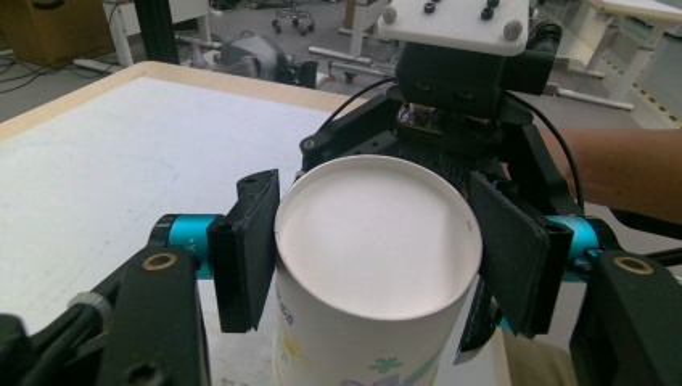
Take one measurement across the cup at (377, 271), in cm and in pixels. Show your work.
True size ~ 4.9 cm
Edge pixels: (277, 271), (476, 271)
Apparent size = 476 - 277 = 199 px
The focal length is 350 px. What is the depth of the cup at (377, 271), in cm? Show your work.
Depth = focal length * true size / apparent size = 350 * 4.9 / 199 = 8.6 cm
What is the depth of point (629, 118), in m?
2.406
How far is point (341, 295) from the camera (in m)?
0.081
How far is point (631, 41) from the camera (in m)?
2.762
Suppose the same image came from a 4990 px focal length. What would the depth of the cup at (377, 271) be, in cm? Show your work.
Depth = focal length * true size / apparent size = 4990 * 4.9 / 199 = 122.9 cm
